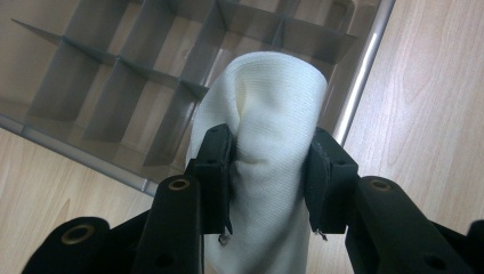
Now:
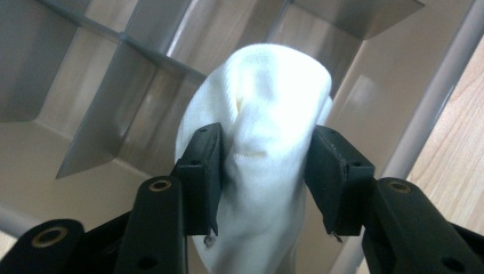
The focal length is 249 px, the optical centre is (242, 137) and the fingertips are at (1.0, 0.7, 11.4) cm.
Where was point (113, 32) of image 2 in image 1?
[172, 77]
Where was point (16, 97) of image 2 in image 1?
[111, 127]
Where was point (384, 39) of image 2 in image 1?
[346, 61]
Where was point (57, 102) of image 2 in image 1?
[133, 130]
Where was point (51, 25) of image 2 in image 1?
[132, 81]
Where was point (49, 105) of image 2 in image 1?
[128, 132]
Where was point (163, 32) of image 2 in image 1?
[201, 74]
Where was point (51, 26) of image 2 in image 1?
[132, 82]
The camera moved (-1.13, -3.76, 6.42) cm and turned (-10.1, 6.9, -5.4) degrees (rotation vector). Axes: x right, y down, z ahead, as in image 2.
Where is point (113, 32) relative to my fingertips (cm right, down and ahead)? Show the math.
Same point in image 1: (172, 77)
Lens distortion: small
Corrected for the turn = (172, 77) rotated by (10.1, -6.9, 5.4) degrees = (141, 15)
Shift in x = 141 − 113 = 28 px
Pixels from centre = 141 − 242 = -101 px
Depth = (focal length × move right − pixels from centre × move ahead) / shift = (249 × (-1.13) − (-101) × 6.42) / 28 = (-281.37 − (-648.42)) / 28 = 367.05 / 28 = 13.1 cm
Right of the camera = (x − centre x) × depth / focal length = (113 − 242) × 13.1 / 249 = -6.8 cm
Down from the camera = (y − centre y) × depth / focal length = (32 − 137) × 13.1 / 249 = -5.5 cm
Offset = (right, down, depth) − fingertips = (-6.8, -5.5, 13.1) − (1.0, 0.7, 11.4) = (-7.8, -6.2, 1.7) cm
Between the fingers? no
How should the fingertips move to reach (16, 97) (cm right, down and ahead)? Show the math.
Same point in image 1: (111, 127)
Lens distortion: small
Corrected for the turn = (111, 127) rotated by (10.1, -6.9, 5.4) degrees = (69, 64)
Shift in x = 69 − 16 = 53 px
Pixels from centre = 69 − 242 = -173 px
Depth = (focal length × move right − pixels from centre × move ahead) / shift = (249 × (-1.13) − (-173) × 6.42) / 53 = (-281.37 − (-1110.66)) / 53 = 829.29 / 53 = 15.6 cm
Right of the camera = (x − centre x) × depth / focal length = (16 − 242) × 15.6 / 249 = -14.2 cm
Down from the camera = (y − centre y) × depth / focal length = (97 − 137) × 15.6 / 249 = -2.5 cm
Offset = (right, down, depth) − fingertips = (-14.2, -2.5, 15.6) − (1.0, 0.7, 11.4) = (-15.2, -3.2, 4.2) cm
Between the fingers? no
